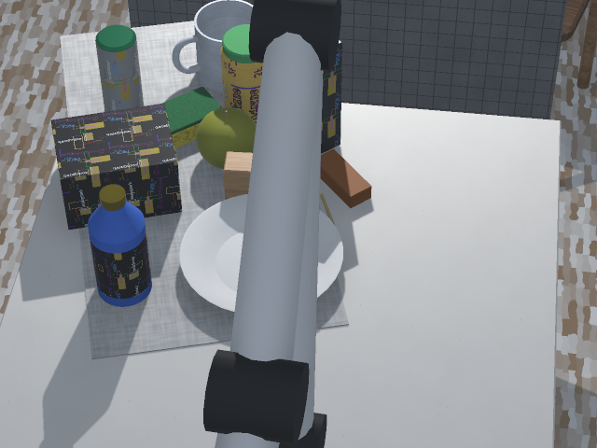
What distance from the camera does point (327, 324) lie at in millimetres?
1864

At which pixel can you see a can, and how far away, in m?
(118, 68), 2.028 m

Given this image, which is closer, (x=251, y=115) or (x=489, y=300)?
(x=489, y=300)

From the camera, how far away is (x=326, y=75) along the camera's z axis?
196.5cm

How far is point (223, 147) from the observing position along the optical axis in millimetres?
1992

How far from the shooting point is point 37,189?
3.345 meters

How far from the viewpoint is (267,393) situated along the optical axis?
1115 millimetres

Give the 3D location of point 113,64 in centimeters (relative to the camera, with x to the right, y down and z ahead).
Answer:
(-24.0, -20.6, 202.4)

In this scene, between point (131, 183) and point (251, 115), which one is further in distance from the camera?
point (251, 115)

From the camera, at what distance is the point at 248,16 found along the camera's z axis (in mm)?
2147

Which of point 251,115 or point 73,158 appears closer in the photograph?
point 73,158

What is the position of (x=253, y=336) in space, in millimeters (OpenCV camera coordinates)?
(-33, 82, 1143)

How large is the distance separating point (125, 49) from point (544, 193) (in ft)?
1.869

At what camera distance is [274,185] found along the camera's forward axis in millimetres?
1200

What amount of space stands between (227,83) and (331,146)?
6.32 inches

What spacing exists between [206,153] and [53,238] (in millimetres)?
223

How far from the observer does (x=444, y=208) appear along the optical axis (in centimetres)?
199.5

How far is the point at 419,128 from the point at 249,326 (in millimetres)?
989

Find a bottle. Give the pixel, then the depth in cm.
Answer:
(119, 249), 181.1 cm
